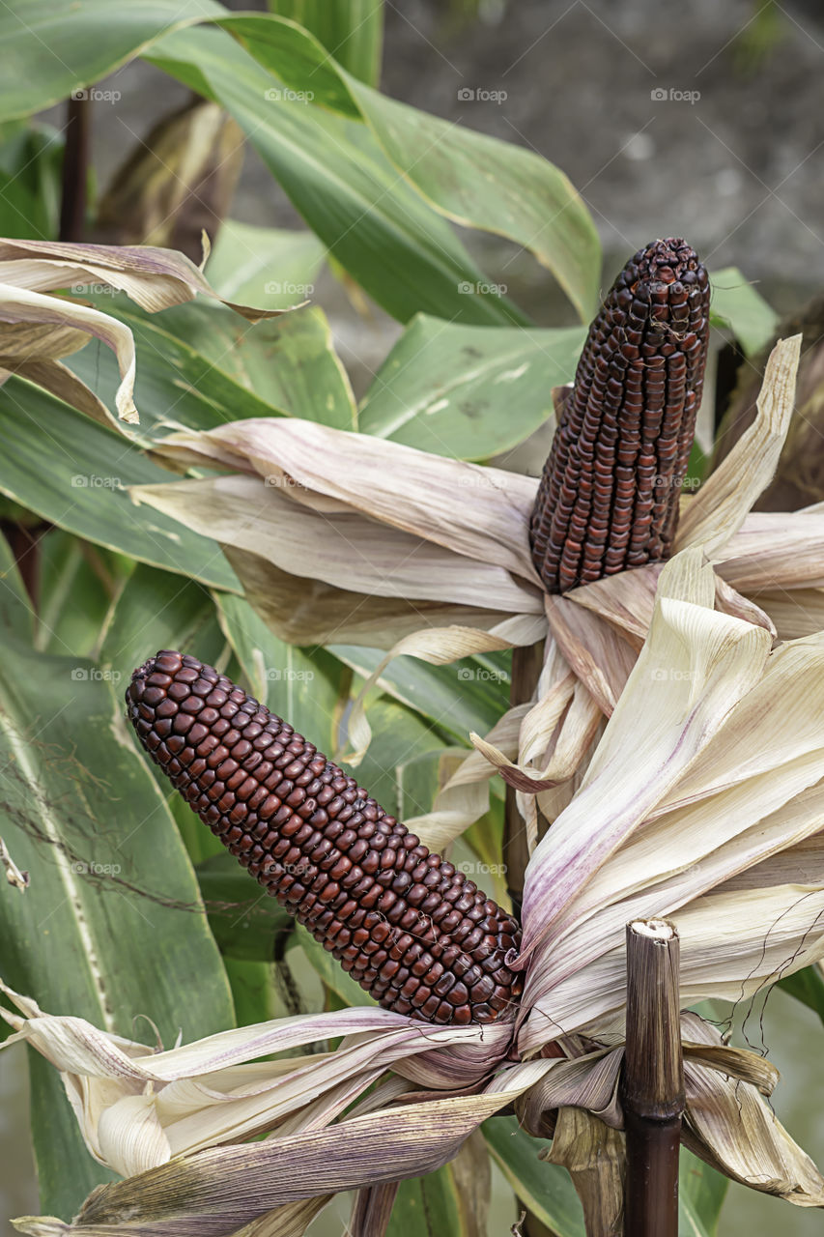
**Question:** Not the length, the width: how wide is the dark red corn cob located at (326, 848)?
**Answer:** about 4.5cm

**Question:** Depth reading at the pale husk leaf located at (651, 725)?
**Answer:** about 44.3cm

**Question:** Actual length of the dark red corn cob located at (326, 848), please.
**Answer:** about 16.3cm

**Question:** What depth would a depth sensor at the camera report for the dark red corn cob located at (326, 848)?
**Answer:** about 43.1cm

